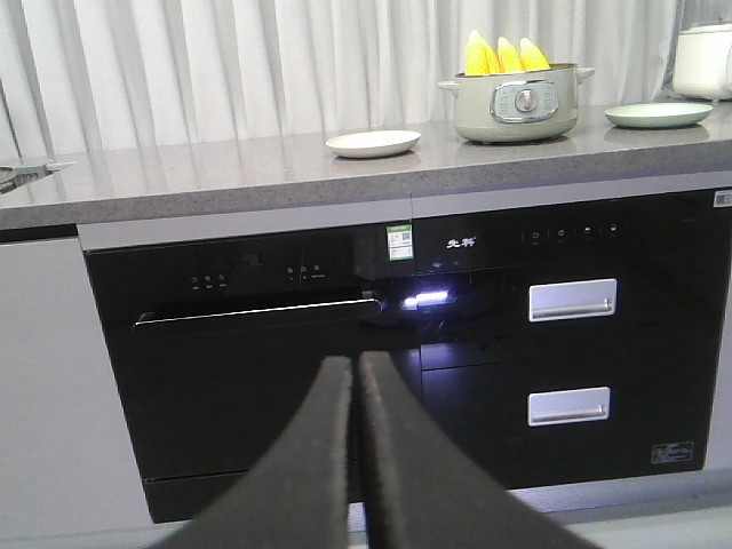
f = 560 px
- How far is pixel x=271, y=361 from where the picture was taken (centimetres)? Number only.
= 107.8
- What distance separates pixel x=602, y=515 from the camera (centimetres)? Number only.
= 126.4
- Is pixel x=191, y=140 further back in the scene than pixel x=293, y=220? Answer yes or no.
= yes
